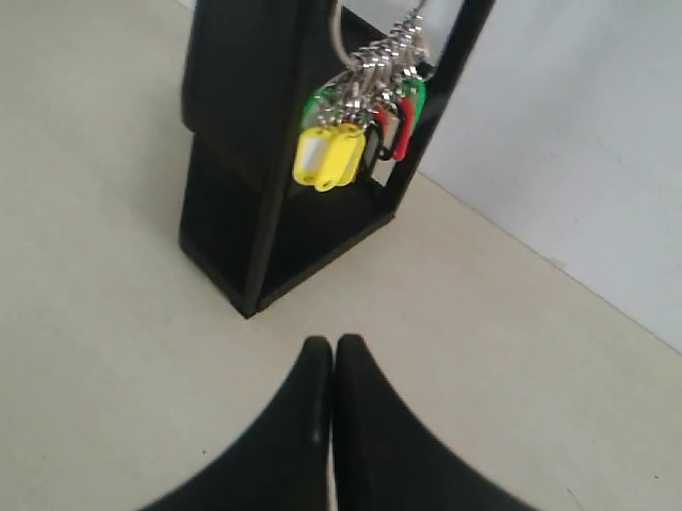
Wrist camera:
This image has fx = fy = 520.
Pixel (119, 143) is farther from the camera than pixel (156, 408) by 182 mm.
Between pixel (39, 227) and pixel (113, 430), the distance is 215 mm.
Looking through the camera, pixel (419, 234) is about 613 mm away.
For pixel (39, 227) versus pixel (113, 430), closer to the camera is pixel (113, 430).
Pixel (156, 408) and pixel (119, 143) sit about 317 mm from each other.
The distance between the lens and pixel (521, 147) is 575 mm.
Between pixel (32, 443) and pixel (521, 147), the distance is 521 mm.
